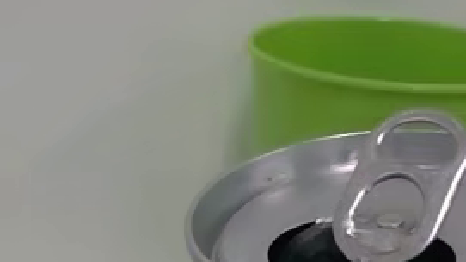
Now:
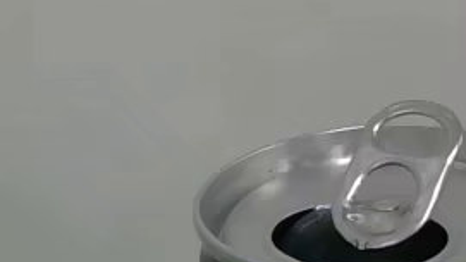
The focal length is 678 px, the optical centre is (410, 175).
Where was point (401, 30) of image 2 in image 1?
out of view
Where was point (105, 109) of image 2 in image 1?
out of view
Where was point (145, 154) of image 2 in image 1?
out of view
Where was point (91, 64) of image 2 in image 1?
out of view
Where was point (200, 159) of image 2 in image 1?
out of view
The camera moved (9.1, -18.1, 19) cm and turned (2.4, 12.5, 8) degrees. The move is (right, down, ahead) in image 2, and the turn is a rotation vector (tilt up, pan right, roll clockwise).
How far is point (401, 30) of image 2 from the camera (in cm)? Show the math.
In image 1: out of view, so can't triangulate
Depth by eye ≈ 31.4 cm
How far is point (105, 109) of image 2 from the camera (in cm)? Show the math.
In image 1: out of view, so can't triangulate
Depth by eye ≈ 25.9 cm
